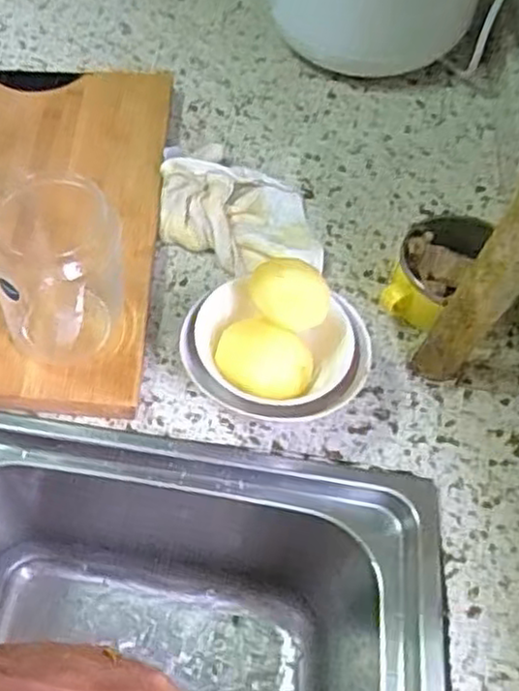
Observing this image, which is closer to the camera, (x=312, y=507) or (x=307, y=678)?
(x=312, y=507)

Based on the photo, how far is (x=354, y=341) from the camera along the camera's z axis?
54.1 cm

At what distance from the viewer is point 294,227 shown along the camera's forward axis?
2.204 ft

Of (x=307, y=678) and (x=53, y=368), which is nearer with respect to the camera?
(x=53, y=368)

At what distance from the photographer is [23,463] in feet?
1.721

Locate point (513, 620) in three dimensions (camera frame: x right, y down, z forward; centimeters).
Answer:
(16.1, 18.5, 50.8)

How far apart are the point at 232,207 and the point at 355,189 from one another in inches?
4.98

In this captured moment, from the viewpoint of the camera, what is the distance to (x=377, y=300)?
64.4 cm

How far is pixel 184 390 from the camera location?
1.868 feet

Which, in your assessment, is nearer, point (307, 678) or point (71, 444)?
point (71, 444)

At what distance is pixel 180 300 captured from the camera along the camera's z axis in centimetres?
62.2

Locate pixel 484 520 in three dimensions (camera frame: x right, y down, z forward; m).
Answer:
(0.153, 0.127, 0.546)

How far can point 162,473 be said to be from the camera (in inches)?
21.06

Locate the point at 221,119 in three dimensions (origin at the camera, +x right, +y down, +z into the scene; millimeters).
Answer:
(-47, -233, 747)

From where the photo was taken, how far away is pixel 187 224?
2.087 ft

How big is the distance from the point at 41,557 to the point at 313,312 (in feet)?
1.211

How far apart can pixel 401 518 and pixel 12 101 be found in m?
0.541

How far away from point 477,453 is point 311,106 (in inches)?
15.79

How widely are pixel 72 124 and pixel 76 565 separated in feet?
1.437

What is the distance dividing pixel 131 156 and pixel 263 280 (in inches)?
9.53

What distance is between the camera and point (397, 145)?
756 millimetres
